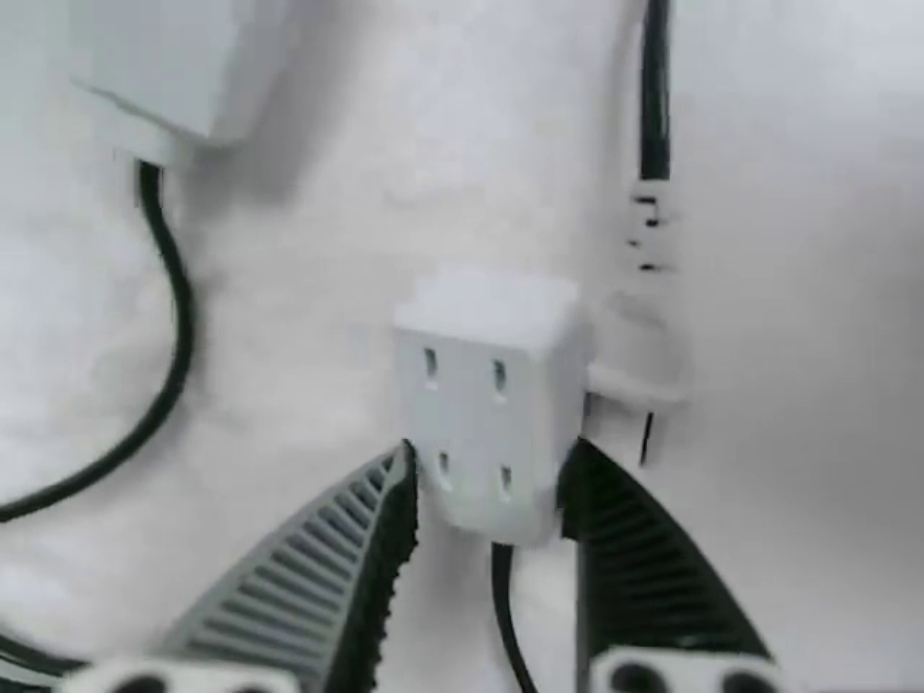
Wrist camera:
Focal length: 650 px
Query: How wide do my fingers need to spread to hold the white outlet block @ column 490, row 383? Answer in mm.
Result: 34
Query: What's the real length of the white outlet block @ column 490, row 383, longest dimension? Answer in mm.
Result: 50
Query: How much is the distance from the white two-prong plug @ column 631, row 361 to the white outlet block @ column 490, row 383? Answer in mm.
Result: 28
